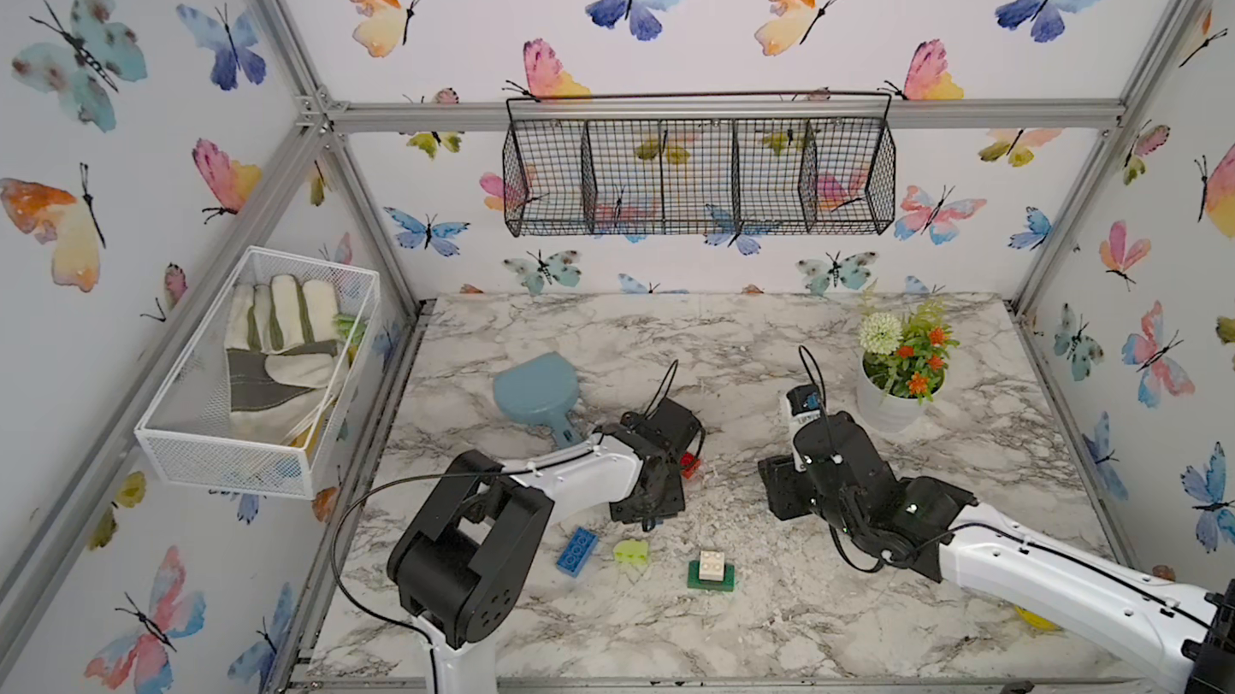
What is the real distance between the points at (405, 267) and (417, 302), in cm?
8.0
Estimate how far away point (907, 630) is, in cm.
86.0
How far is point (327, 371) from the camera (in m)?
0.757
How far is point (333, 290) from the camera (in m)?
0.788
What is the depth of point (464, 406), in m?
1.095
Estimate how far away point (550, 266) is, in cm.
121.6
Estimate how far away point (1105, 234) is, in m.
1.031
